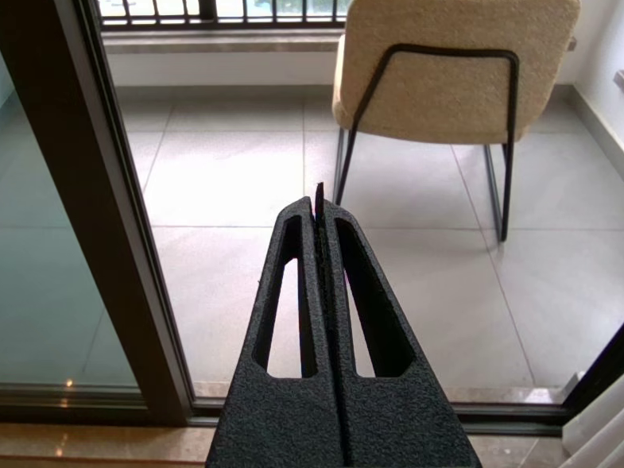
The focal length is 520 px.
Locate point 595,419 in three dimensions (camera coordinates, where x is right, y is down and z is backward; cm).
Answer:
(56.5, 37.4, -106.5)

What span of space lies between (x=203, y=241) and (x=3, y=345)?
0.767 m

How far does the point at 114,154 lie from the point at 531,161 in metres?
1.814

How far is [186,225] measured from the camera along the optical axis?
1.750 meters

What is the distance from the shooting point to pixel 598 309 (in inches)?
61.74

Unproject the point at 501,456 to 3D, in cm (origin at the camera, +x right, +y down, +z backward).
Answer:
(42.7, 50.6, -118.7)

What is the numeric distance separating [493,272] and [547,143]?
32.08 inches

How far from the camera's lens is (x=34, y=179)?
701 millimetres

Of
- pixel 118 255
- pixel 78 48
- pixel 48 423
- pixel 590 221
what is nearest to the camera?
pixel 78 48

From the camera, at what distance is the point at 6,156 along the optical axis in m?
0.674

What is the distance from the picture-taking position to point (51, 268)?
84.1 centimetres

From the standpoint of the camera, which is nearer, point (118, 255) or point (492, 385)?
point (118, 255)

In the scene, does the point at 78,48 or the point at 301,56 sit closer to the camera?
the point at 78,48

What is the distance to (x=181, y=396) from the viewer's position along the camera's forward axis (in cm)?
113.6

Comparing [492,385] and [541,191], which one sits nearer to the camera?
[492,385]

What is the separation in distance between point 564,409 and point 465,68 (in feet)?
2.866

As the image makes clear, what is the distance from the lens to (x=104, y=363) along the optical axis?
104.8 cm

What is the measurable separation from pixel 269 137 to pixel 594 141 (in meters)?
1.329

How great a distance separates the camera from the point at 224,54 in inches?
87.17

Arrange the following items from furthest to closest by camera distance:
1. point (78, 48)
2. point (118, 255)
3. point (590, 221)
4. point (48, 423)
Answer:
point (590, 221) > point (48, 423) > point (118, 255) > point (78, 48)

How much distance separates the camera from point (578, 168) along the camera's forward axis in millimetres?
2068

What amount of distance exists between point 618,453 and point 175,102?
6.663ft

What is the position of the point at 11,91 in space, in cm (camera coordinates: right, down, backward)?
(-36.6, -17.3, -59.8)
